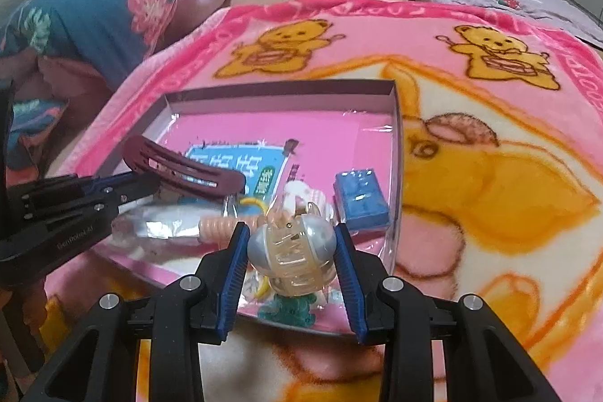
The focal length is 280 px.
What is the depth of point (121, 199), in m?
0.164
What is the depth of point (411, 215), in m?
0.193
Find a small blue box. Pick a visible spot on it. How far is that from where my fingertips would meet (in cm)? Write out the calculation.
Where the fingertips would meet: at (292, 238), depth ≈ 12.9 cm
Small blue box: at (361, 205), depth ≈ 17.2 cm
Forward = object depth − fingertip depth = 17.2 − 12.9 = 4.3 cm
Right of the fingertips ≈ 4.5 cm
Down from the fingertips ≈ -0.9 cm
Straight-line distance = √(forward² + right² + down²) = √(4.3² + 4.5² + (-0.9)²) = 6.3 cm
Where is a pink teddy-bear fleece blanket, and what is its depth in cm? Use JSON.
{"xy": [496, 178], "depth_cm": 18.8}
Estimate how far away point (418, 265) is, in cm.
16.5
